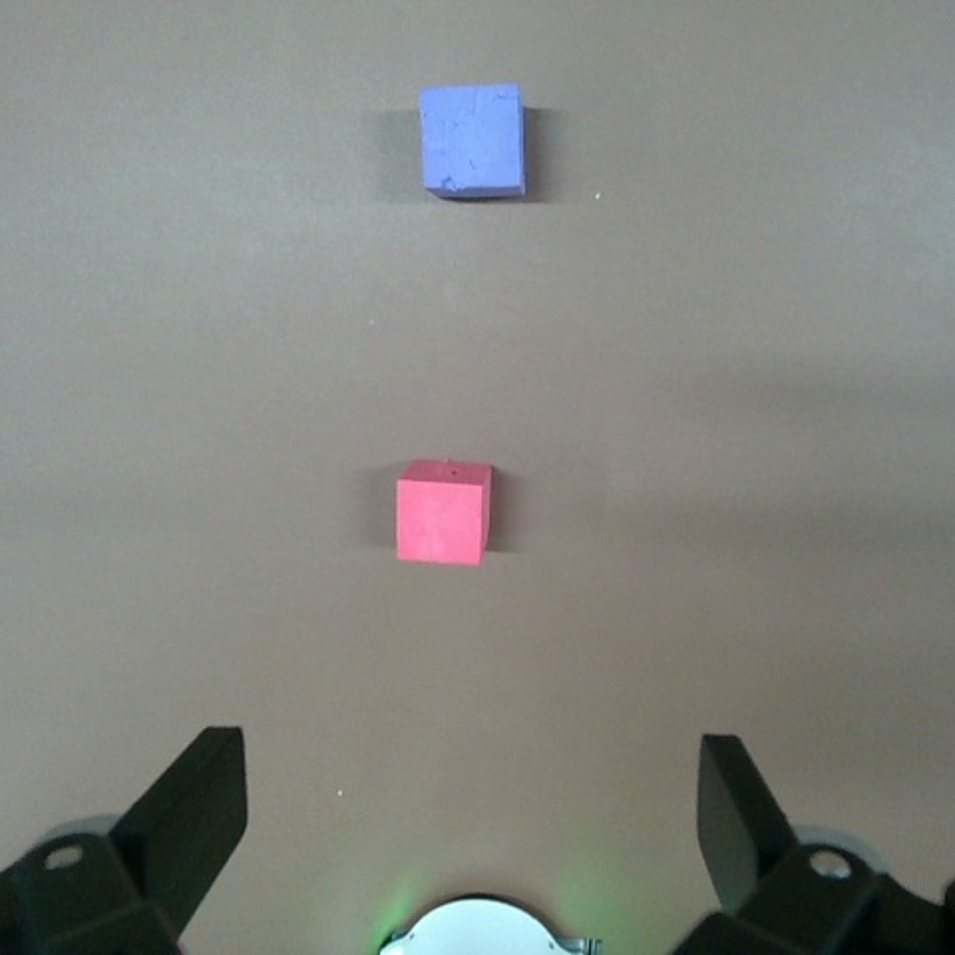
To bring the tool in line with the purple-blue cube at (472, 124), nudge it left.
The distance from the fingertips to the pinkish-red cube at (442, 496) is 377 mm.
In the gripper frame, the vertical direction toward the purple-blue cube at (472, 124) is up.
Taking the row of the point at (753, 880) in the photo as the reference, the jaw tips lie above it.
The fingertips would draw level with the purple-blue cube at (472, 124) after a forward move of 330 mm.
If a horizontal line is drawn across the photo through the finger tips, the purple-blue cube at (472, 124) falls above it.
